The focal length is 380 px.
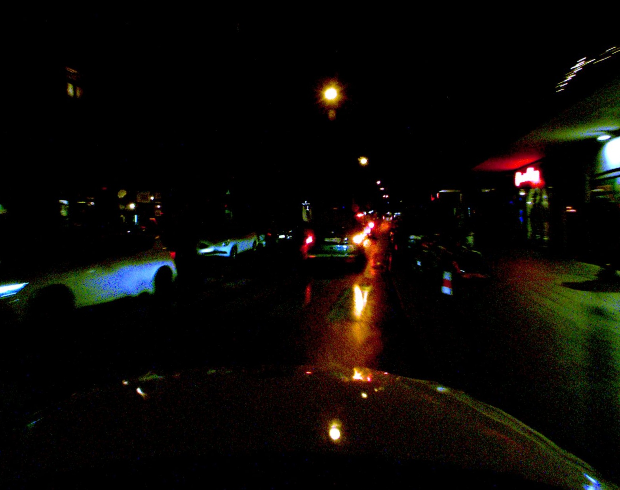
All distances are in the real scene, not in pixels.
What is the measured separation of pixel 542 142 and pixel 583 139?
3.08 ft

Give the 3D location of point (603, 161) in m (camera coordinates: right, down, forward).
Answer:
(7.49, -2.20, 11.14)

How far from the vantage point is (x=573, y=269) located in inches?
409

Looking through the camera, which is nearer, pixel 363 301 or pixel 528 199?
pixel 363 301

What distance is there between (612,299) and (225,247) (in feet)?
40.0

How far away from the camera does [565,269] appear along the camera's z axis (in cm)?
1044

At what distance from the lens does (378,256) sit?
1468cm

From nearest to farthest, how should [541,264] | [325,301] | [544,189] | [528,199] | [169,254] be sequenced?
1. [325,301]
2. [169,254]
3. [541,264]
4. [544,189]
5. [528,199]

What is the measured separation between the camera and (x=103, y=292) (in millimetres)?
6353

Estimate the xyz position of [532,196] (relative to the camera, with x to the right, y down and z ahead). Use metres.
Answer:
(9.38, -2.16, 18.19)

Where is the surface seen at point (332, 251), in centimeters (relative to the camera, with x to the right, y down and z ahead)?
(56, 17, 1246)

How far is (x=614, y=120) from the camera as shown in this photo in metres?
9.75

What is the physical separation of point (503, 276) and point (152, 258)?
7.97 m

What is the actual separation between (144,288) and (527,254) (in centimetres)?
1233

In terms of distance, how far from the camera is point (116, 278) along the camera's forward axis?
6.61 meters

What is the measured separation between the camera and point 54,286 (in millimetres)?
5439

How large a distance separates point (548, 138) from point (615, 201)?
333 centimetres

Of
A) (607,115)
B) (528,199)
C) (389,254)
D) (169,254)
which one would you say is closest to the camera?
(169,254)

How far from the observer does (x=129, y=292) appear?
7.01m

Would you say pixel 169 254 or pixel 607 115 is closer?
pixel 169 254

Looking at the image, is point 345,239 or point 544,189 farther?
point 544,189

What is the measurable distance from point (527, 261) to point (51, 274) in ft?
40.9

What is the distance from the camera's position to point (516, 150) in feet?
46.1
